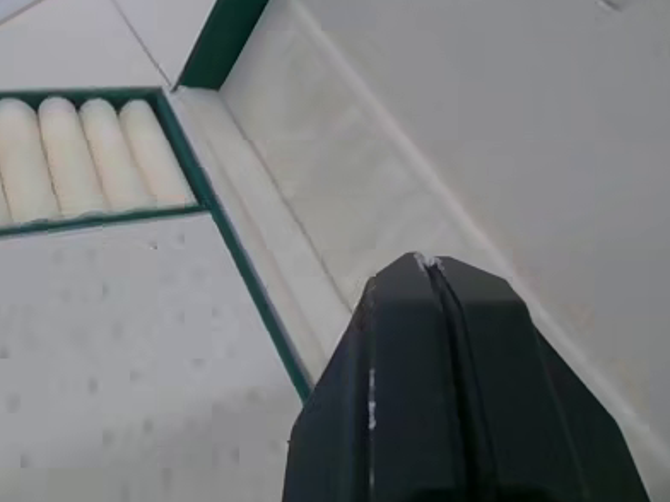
Seen from the camera, pixel x=311, y=77 lies further off than pixel x=513, y=111 by about 0.067m.
Seen from the camera, pixel x=281, y=323 lies further off than the cream-lined lid at x=634, y=69 by about 0.058m.
Seen from the camera, pixel x=236, y=144 lies further off than pixel x=458, y=101 by about 0.075m.
